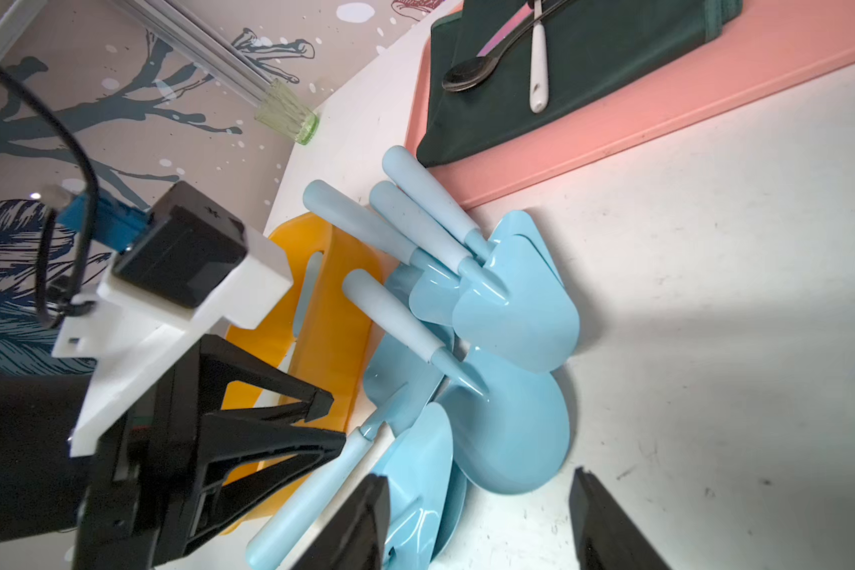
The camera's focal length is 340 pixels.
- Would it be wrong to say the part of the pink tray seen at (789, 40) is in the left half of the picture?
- yes
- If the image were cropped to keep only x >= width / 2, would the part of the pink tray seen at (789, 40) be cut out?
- no
